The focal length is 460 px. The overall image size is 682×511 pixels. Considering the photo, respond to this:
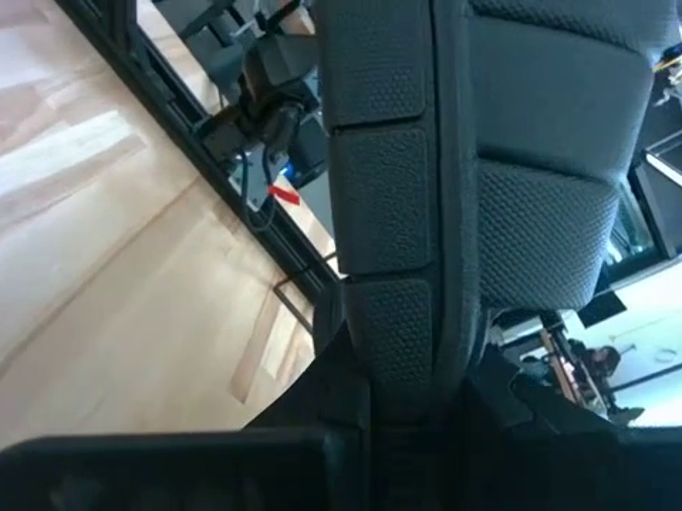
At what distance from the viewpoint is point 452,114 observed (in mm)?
74

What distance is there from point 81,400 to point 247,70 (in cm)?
33.7

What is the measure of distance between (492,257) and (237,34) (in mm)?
3000

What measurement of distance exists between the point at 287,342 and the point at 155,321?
17.3cm

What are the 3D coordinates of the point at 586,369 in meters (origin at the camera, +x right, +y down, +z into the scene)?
(1.843, 0.858, 3.377)

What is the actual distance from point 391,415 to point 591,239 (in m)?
0.051

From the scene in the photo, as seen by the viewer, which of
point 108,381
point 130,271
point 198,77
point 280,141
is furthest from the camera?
point 198,77

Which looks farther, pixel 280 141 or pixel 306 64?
pixel 280 141

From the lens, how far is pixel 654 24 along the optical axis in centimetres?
8.1

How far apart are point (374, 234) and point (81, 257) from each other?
0.333 meters

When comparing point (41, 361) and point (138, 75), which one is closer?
point (41, 361)

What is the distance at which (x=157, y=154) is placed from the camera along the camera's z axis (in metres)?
0.480

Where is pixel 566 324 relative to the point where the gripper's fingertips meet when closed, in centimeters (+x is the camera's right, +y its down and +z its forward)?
(196.8, 58.7, 386.1)

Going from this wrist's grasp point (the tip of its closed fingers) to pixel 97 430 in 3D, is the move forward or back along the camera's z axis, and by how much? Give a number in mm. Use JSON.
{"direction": "forward", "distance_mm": 187}

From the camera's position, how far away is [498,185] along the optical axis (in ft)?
0.268

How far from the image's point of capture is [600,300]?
381.9cm

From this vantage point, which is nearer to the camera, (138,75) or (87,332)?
(87,332)

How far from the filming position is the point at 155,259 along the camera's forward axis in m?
0.408

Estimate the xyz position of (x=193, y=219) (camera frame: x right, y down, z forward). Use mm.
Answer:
(-149, -37, 481)

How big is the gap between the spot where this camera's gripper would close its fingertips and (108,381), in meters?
0.278

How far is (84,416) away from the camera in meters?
0.293

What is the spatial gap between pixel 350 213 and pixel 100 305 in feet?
1.043

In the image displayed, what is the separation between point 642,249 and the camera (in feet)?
15.232

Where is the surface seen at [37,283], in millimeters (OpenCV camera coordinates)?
(-196, 18, 310)

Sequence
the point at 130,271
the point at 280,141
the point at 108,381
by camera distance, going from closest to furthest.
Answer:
the point at 108,381 → the point at 130,271 → the point at 280,141

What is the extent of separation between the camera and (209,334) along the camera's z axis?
1.377ft

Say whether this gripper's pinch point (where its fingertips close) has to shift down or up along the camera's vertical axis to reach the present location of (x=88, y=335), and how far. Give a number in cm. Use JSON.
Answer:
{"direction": "down", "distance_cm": 3.7}
